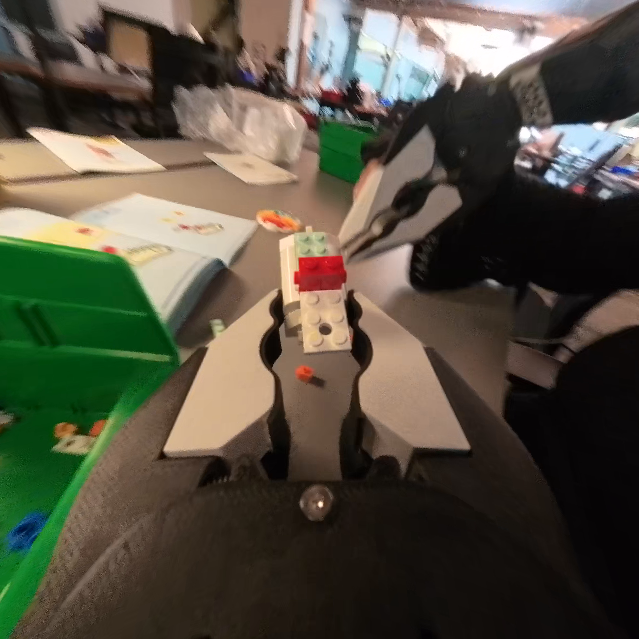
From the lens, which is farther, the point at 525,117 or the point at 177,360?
the point at 525,117

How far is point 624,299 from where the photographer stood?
7.439ft

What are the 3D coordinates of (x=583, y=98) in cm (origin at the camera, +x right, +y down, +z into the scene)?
(14.2, -11.9, 14.4)

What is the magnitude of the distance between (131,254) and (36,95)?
5443mm

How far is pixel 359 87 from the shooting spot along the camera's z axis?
378.4 cm

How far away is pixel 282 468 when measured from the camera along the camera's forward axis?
0.505 ft

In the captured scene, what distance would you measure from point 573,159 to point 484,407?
190.92 inches

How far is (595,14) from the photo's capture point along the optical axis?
373.4cm

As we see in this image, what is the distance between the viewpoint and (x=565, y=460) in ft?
0.684

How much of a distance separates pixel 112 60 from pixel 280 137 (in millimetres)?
2362

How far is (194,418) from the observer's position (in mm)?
70

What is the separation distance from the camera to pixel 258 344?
0.094 metres

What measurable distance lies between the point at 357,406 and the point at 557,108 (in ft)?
0.714

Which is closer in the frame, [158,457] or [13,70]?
[158,457]

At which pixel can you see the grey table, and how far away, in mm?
[432,311], 305 mm

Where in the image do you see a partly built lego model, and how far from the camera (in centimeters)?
[313,294], 10.9 centimeters

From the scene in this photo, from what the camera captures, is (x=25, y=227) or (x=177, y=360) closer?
(x=177, y=360)

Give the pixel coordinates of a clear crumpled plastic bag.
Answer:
(249, 131)

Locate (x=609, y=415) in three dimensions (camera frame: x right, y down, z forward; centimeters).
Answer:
(21.1, 6.9, 19.5)

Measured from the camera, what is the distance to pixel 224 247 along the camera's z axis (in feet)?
1.017

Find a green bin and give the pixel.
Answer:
[69, 311]
